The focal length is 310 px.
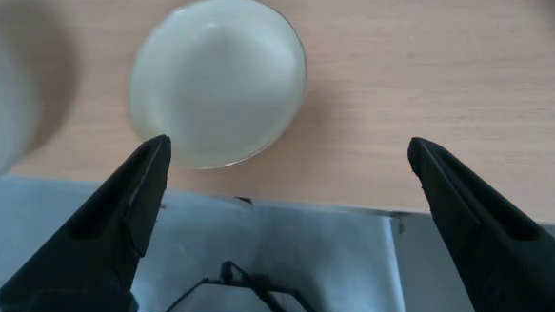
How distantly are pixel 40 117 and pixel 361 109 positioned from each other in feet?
0.909

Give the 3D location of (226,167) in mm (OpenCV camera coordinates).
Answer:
(-39, 9, 236)

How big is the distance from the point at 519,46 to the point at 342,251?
0.790m

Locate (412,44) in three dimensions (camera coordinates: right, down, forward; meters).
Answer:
(0.106, -0.088, 0.245)

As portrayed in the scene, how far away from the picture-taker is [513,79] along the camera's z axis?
8.88 inches

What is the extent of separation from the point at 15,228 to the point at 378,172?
2.507 ft

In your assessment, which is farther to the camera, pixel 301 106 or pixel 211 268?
pixel 211 268

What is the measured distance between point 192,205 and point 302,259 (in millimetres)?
401

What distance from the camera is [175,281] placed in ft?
3.263

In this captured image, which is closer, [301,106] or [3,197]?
[301,106]

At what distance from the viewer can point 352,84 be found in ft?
0.793

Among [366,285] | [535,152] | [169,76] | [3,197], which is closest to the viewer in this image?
[535,152]

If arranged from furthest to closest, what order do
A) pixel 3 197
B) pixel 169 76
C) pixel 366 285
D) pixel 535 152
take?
pixel 366 285, pixel 3 197, pixel 169 76, pixel 535 152

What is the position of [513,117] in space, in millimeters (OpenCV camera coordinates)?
(164, -27, 218)

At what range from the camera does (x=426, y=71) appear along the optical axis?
23.6cm

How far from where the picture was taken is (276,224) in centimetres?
98.2

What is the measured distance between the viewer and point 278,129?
0.756 ft

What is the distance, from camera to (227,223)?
3.311 ft

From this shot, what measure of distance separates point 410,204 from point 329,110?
0.088 meters

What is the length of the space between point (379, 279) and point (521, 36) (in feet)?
2.639

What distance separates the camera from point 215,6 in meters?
0.252

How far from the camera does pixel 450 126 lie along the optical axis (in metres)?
0.222
